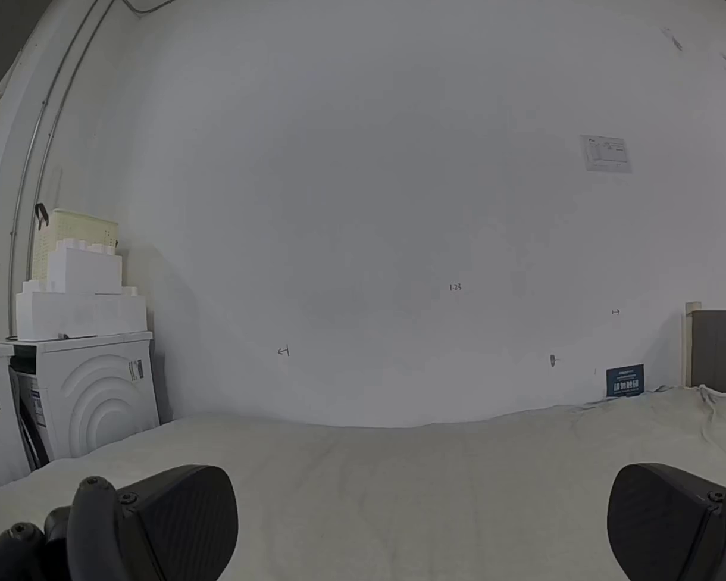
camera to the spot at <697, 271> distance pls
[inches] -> ~35.9 in
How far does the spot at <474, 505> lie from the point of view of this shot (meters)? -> ~0.527 m
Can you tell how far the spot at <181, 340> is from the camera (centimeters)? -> ~135.8 cm
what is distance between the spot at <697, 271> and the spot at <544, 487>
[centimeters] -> ~118.6 cm
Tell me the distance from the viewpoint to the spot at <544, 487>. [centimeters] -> ~52.7 cm
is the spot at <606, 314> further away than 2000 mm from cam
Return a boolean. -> False
